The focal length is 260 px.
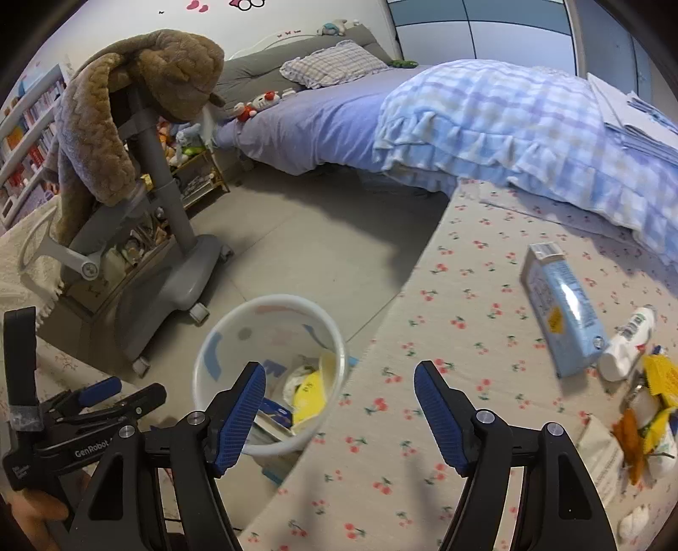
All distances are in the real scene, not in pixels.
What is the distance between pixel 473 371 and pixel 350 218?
2.547 feet

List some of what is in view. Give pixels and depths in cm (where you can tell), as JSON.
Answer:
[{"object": "bin", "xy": [220, 352], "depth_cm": 31.1}, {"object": "pale bag", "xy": [602, 458]}, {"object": "small white bottle", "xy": [627, 343]}, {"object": "light-blue carton", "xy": [559, 305], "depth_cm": 15.9}, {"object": "worktop", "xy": [417, 325], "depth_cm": 23.6}]

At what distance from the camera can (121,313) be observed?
80.1cm

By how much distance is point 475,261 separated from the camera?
0.857 feet

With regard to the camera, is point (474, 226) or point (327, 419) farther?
point (474, 226)

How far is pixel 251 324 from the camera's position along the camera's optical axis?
0.333 metres

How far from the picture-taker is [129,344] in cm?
67.7

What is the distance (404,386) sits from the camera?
20.6 centimetres

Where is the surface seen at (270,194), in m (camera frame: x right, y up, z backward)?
(-0.354, 0.518, -1.204)

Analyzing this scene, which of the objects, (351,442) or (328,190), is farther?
(328,190)

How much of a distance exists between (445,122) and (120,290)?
166.6 cm

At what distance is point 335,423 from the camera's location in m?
0.201

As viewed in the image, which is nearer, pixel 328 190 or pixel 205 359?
pixel 205 359

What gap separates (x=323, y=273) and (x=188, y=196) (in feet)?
3.684

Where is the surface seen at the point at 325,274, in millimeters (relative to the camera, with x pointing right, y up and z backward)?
(-45, 68, -757)

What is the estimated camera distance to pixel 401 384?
0.682ft

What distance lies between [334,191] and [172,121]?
70.6cm

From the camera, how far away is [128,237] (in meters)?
1.145
